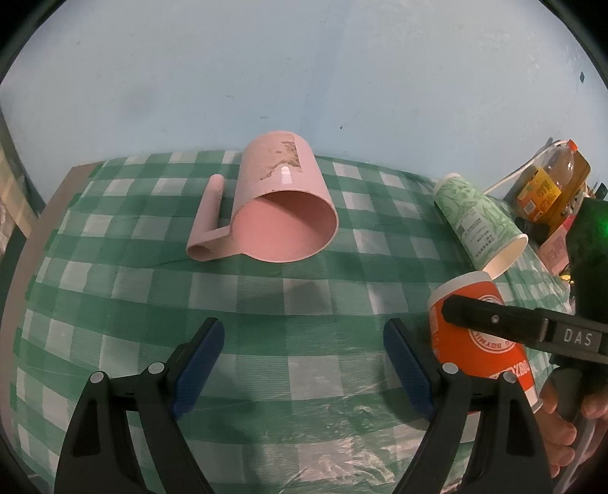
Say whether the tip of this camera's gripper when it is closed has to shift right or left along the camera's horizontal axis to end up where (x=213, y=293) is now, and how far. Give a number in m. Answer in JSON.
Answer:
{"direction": "left", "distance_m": 0.064}

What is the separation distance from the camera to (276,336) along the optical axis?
0.152 metres

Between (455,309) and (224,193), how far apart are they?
0.220 m

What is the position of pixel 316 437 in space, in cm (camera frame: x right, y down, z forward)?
(0.9, 11.6, 11.5)

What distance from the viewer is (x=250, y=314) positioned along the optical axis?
0.157 meters

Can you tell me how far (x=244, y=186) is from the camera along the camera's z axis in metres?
0.145

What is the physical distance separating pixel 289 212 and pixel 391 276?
110mm

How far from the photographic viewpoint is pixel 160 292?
149mm

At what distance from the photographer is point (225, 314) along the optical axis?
153 millimetres

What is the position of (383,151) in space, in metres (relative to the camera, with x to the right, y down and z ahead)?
(0.117, -0.151, 0.300)

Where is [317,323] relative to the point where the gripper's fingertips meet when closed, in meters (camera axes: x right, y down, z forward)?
(0.011, 0.014, 0.032)

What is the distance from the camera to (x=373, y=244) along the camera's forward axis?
0.220 metres

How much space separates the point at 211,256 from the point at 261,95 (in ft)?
0.618

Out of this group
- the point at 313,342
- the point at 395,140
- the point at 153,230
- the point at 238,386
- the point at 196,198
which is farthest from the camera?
the point at 395,140

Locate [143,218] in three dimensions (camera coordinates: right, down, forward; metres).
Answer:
(-0.150, -0.035, 0.183)

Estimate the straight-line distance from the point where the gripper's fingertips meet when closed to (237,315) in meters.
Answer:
0.052

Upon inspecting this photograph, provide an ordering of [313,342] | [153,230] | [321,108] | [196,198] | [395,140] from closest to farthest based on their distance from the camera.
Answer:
[313,342], [153,230], [196,198], [321,108], [395,140]

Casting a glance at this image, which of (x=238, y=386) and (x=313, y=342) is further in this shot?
(x=313, y=342)

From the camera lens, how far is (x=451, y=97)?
22.0cm

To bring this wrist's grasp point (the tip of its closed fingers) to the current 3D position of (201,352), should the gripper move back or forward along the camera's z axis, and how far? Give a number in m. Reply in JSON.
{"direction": "back", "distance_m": 0.047}

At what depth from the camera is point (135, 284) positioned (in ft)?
0.481

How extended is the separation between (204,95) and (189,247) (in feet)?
0.596

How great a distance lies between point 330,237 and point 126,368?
6.99 inches

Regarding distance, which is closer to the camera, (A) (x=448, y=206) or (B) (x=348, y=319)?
(B) (x=348, y=319)

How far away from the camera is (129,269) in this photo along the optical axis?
15.2 cm

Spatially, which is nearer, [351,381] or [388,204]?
[351,381]

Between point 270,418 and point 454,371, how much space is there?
4.35 inches
